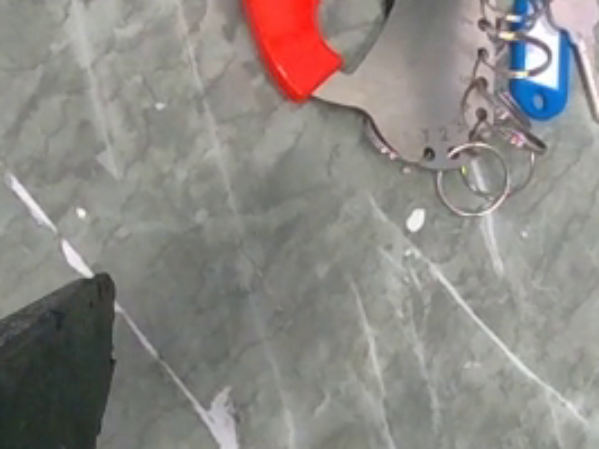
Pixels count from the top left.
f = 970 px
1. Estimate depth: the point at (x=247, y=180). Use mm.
276 millimeters
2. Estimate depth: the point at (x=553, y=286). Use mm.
304 millimeters
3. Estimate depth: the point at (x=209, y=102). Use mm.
276 millimeters
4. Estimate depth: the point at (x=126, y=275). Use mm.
260 millimeters
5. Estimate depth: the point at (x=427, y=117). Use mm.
291 millimeters
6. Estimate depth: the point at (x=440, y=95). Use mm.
294 millimeters
